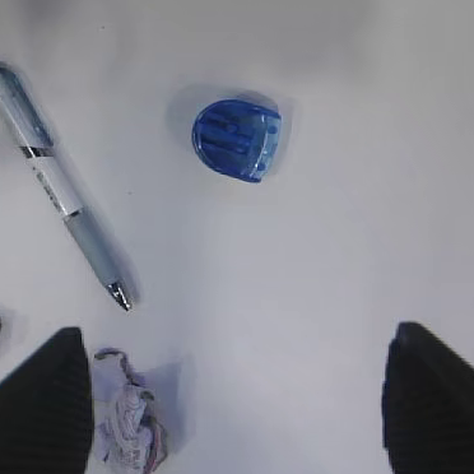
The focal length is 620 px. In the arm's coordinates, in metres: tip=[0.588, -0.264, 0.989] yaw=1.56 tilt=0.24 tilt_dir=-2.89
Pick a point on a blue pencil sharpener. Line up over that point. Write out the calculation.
Blue pencil sharpener: pixel (235, 133)
Where the gripper would land: (249, 186)
Gap right in the image ~ -0.007 m
Gap up in the image ~ 0.027 m
Image right, in the arm's axes = (cos(yaw), sin(yaw)) = (cos(1.56), sin(1.56)) = (0.011, 1.000)
Image up, in the arm's axes = (-sin(yaw), cos(yaw)) = (-1.000, 0.011)
Move = gap right * image right + gap up * image up = -0.007 * (0.011, 1.000) + 0.027 * (-1.000, 0.011) = (-0.027, -0.007) m
Target = tip + move = (0.588, -0.264) + (-0.027, -0.007) = (0.561, -0.271) m
Length of the move = sqrt((-0.027)**2 + (-0.007)**2) = 0.028 m
Lined up to begin with (within 0.02 m)? 0.028 >= 0.02, so no
